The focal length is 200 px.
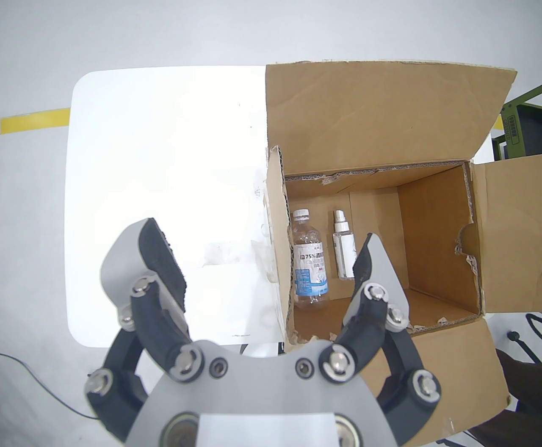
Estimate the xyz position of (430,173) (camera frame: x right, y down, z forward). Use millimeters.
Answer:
(281, -88, 329)

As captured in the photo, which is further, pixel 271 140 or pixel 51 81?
pixel 51 81

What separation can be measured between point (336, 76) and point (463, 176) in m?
0.26

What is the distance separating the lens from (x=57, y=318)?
3.120ft

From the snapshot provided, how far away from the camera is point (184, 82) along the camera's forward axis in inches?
16.57

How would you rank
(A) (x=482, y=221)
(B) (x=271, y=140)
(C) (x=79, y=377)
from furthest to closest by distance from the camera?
1. (C) (x=79, y=377)
2. (A) (x=482, y=221)
3. (B) (x=271, y=140)

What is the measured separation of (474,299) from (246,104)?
1.756 ft

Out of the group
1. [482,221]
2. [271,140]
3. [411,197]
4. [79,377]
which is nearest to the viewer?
[271,140]

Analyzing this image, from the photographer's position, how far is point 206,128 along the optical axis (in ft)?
1.38

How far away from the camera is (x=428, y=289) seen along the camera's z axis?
0.38m

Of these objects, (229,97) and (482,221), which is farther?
(229,97)

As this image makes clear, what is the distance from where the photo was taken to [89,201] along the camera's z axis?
1.319 ft

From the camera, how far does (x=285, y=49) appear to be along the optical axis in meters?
1.06

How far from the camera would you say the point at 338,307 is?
0.38 m

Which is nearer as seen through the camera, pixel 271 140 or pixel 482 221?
pixel 271 140

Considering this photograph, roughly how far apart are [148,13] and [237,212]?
4.689 ft

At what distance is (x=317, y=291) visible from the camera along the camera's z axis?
356 mm

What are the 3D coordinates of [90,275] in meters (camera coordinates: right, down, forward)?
(-0.356, 0.103, 0.398)

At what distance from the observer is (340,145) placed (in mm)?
242

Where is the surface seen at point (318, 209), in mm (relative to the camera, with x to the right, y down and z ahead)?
(116, -34, 428)

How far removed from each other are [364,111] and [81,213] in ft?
1.74

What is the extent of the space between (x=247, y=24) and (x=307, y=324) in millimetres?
1472

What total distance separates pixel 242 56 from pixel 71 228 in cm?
115.3
